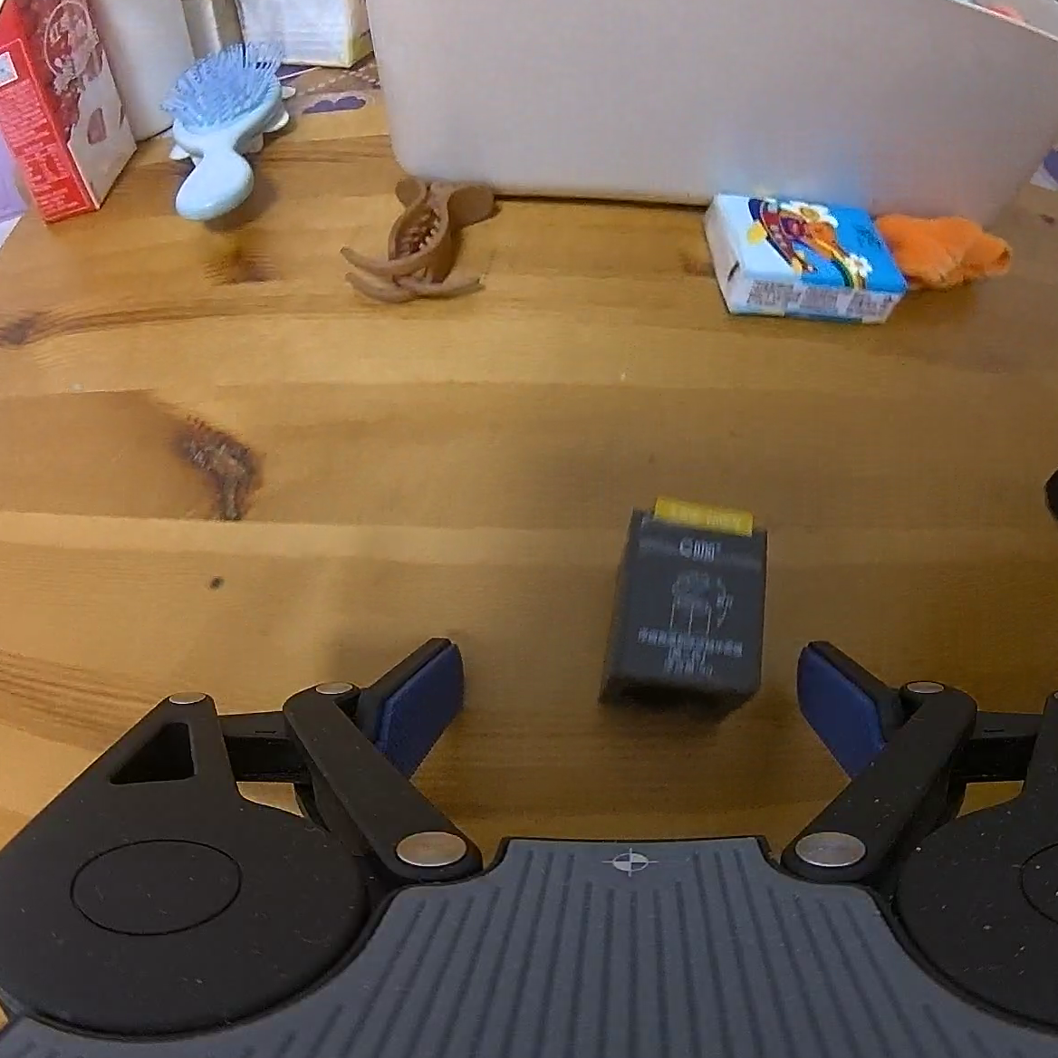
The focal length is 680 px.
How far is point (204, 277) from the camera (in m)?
0.215
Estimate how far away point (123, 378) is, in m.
0.191
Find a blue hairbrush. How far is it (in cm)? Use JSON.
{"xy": [222, 134], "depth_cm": 23.0}
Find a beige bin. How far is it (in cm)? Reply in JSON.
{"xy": [678, 71], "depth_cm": 18.7}
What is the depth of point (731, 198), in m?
0.233
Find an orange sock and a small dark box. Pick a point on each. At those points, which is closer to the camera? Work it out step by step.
Orange sock: at (950, 252), depth ≈ 23.6 cm
Small dark box: at (683, 614), depth ≈ 14.5 cm
Comparison: 14.5 < 23.6
Closer to the camera: small dark box
